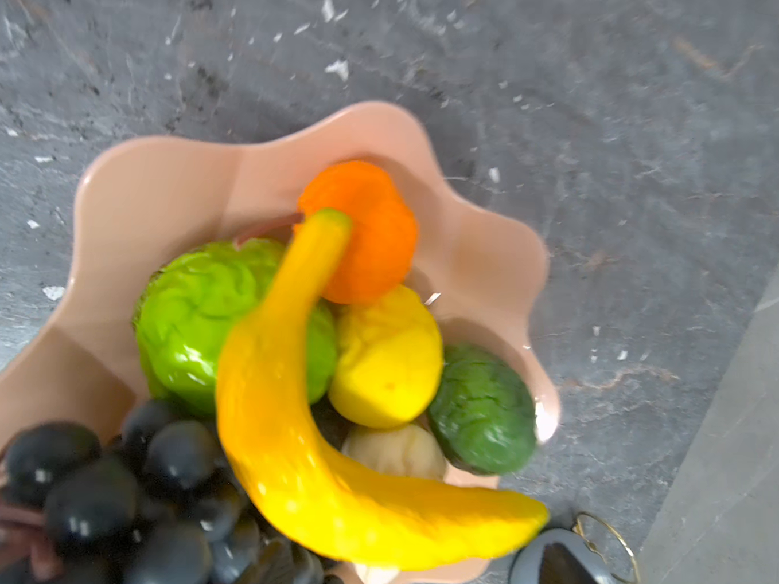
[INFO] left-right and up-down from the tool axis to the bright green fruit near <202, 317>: 7.0 cm to the left; 3.7 cm up
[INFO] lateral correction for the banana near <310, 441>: 3.3 cm to the left
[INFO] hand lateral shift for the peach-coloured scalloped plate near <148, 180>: 8.9 cm to the left
